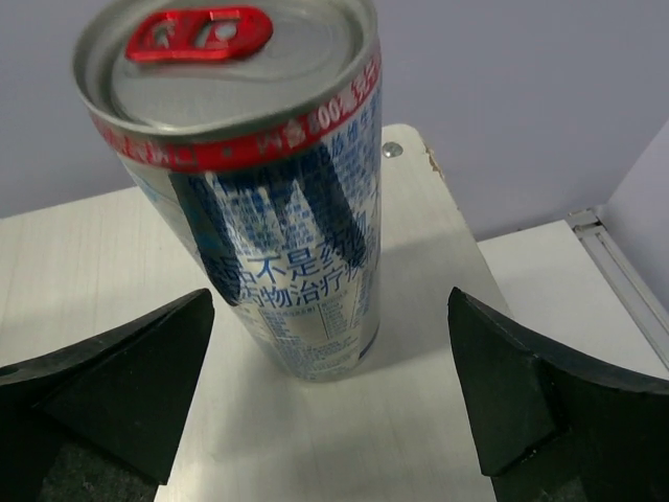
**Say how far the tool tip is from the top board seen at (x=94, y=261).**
The fingertips are 13.1cm from the top board seen at (x=94, y=261).

